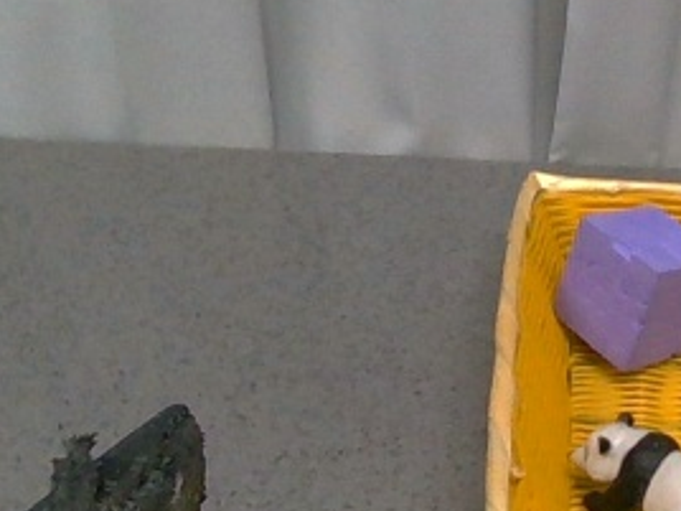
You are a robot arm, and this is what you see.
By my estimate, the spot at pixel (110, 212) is sixty-nine centimetres from the camera.
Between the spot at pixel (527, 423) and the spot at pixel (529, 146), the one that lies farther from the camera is the spot at pixel (529, 146).
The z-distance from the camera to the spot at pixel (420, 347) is fifty-six centimetres.
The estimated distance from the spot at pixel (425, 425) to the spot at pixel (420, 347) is six centimetres.
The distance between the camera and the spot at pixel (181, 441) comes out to ten centimetres.
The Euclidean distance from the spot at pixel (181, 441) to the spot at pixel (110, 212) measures sixty-one centimetres.
